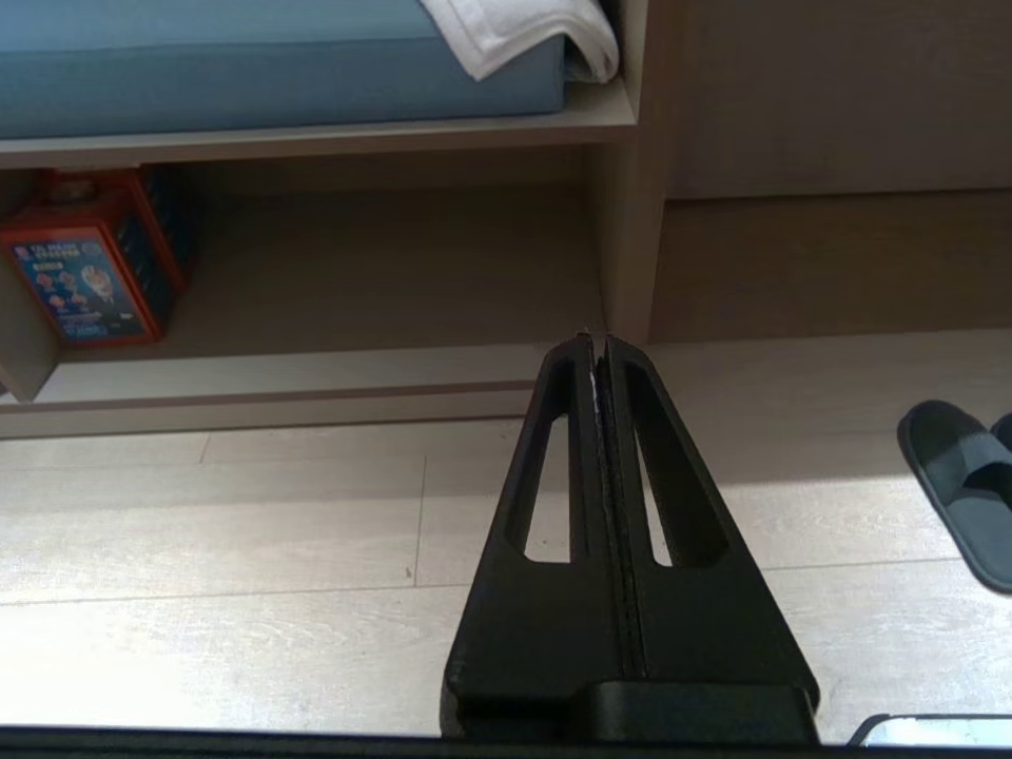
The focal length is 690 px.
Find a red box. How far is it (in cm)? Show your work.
Pixel: (76, 244)
Edge pixels: (57, 203), (124, 344)
Apparent size = sqrt((124 - 57)**2 + (344 - 203)**2) = 156 px
True size ~ 19.9 cm
Depth = focal length * true size / apparent size = 690 * 19.9 / 156 = 88.0 cm
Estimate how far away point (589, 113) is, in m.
0.68
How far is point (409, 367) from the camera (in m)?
0.94
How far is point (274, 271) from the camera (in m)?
1.08
